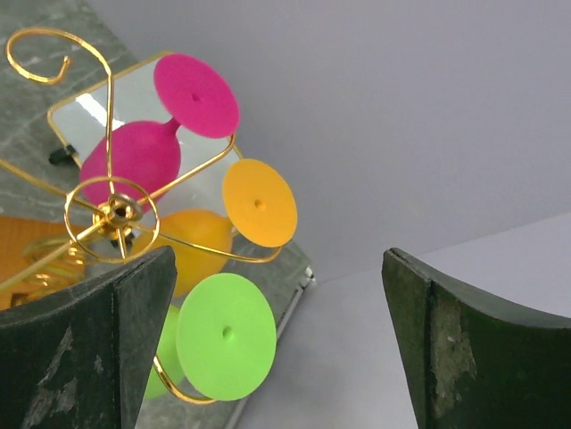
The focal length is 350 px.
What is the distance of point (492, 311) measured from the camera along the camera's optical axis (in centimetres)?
7.9

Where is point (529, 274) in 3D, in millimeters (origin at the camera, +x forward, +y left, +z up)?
(449, -307, -81)

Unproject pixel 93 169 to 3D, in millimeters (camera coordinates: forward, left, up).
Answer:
(329, 188, 40)

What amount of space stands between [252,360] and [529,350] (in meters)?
0.19

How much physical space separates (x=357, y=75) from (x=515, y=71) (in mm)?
201

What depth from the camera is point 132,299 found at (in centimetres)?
10.6

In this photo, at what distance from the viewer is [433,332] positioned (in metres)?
0.10

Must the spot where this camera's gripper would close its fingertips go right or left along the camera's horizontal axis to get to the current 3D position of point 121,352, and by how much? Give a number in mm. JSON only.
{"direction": "left", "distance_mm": 46}

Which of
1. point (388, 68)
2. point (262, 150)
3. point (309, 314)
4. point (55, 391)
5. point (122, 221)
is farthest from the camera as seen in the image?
point (309, 314)

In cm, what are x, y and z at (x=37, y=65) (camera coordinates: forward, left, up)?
(53.6, 39.4, 22.5)

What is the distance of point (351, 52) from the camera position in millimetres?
499

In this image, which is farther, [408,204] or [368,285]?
[368,285]

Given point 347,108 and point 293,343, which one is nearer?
point 347,108

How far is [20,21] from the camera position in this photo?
0.54m

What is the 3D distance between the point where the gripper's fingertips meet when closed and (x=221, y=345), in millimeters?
101

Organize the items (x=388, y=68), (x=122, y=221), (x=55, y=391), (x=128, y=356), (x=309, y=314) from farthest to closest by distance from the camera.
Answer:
1. (x=309, y=314)
2. (x=388, y=68)
3. (x=122, y=221)
4. (x=128, y=356)
5. (x=55, y=391)

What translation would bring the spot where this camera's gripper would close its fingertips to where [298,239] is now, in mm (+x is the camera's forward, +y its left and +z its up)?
(622, -17, -45)

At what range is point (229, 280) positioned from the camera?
0.23m

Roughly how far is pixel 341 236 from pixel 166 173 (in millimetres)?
438

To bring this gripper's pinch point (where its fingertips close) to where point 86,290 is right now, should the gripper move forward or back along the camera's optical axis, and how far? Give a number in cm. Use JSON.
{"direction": "back", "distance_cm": 5.8}

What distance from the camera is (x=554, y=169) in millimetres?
465

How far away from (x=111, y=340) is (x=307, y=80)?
52.2cm

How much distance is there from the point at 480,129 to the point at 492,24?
130 mm

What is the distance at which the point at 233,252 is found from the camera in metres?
0.66

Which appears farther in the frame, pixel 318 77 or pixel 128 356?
pixel 318 77

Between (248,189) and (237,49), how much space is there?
38.7cm

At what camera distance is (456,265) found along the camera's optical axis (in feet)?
1.81
